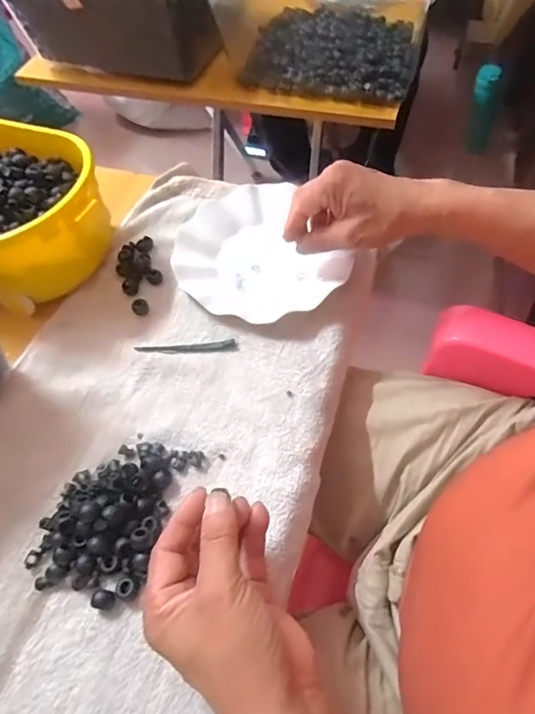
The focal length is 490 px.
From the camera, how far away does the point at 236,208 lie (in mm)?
558

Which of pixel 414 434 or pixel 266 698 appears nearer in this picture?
pixel 266 698

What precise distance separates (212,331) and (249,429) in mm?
113

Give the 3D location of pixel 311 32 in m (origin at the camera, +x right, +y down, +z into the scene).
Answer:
(0.069, -0.495, 0.735)

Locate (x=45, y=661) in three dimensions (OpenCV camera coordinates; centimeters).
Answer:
(-14.4, 20.1, 35.3)

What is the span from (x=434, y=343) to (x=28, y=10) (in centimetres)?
72.0

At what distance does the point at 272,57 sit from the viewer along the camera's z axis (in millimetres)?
732

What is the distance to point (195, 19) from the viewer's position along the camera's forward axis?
25.61 inches

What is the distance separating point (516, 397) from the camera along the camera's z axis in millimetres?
455

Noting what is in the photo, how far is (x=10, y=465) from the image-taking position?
444 millimetres

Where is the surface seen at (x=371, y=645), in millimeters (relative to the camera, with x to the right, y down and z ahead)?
(83, 224, 385)

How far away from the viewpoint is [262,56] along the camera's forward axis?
0.742m

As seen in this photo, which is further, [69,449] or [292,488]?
[69,449]

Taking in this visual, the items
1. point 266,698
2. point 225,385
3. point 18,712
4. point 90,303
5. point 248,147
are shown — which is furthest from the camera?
point 248,147

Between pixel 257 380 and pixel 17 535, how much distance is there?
218 millimetres

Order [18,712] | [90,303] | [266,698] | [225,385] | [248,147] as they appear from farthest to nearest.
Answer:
[248,147]
[90,303]
[225,385]
[18,712]
[266,698]

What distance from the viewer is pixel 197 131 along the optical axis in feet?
5.253

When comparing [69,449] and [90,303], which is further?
[90,303]

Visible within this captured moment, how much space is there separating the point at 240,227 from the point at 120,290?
144 mm

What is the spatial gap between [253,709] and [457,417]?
289 millimetres

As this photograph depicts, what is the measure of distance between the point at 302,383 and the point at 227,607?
0.204 metres

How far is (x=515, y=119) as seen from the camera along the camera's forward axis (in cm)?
134.5

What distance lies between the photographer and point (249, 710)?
259 mm
